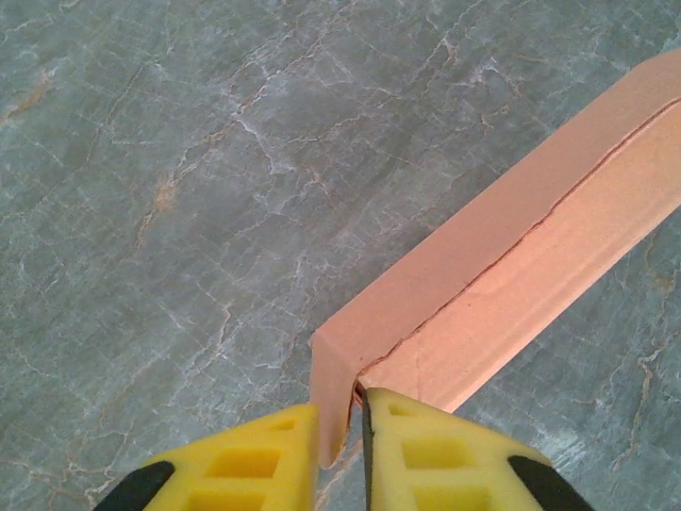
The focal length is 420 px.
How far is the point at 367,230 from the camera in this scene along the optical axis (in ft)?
0.77

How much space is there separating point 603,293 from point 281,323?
180 millimetres

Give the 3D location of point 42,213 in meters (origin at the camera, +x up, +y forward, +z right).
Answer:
(0.023, 0.226, -0.160)

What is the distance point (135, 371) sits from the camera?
8.30 inches

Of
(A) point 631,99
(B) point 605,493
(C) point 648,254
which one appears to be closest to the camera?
(A) point 631,99

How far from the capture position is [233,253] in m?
0.23

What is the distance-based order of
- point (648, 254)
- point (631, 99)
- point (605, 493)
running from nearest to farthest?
point (631, 99)
point (605, 493)
point (648, 254)

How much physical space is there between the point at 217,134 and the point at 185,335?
0.12 metres

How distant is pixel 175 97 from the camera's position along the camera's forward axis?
0.806 ft

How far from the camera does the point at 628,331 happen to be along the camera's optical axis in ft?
0.75

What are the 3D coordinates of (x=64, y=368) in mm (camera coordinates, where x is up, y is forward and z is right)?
(-57, 209, -137)

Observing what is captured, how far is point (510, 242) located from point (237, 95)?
0.633ft

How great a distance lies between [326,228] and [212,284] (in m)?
0.07

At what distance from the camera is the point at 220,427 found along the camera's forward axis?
0.679 feet

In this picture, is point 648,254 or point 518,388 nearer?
point 518,388

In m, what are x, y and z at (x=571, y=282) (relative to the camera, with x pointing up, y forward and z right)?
(-0.008, 0.130, 0.074)

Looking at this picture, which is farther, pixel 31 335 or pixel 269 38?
pixel 269 38

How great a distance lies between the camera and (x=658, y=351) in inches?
8.93

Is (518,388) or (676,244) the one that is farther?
(676,244)

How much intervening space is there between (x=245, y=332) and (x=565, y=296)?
15.0cm

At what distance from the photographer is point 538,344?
224 millimetres

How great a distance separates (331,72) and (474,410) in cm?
20.9

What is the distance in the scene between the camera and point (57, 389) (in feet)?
0.68
